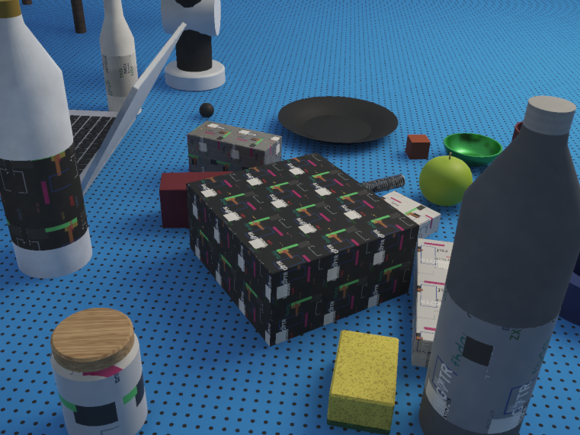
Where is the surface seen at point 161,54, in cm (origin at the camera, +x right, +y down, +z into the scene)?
(-18.8, -23.8, 90.7)

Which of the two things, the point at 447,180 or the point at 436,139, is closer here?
the point at 447,180

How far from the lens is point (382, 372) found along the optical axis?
0.57 meters

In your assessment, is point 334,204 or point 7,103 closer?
point 7,103

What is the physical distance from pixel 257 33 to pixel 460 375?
4.457 feet

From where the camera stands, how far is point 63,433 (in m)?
0.55

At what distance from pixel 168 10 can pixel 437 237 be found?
2.360 ft

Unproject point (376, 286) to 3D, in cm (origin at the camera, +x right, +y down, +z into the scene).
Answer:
(9.8, 7.8, 69.4)

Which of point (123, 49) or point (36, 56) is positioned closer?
point (36, 56)

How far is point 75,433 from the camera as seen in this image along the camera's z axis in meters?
0.53

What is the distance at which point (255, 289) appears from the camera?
64.1 cm

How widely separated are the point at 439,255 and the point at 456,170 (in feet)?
0.60

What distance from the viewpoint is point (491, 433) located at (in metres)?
0.51

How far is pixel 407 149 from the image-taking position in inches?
41.51

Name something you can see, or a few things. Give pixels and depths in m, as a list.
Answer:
- bottle [116, 52]: 1.096 m
- box [230, 148]: 0.897 m
- sponge [363, 382]: 0.555 m

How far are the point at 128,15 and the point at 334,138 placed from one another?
99.8cm

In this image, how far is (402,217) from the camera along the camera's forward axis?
69.4cm

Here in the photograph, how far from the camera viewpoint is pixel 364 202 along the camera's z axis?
0.72 m
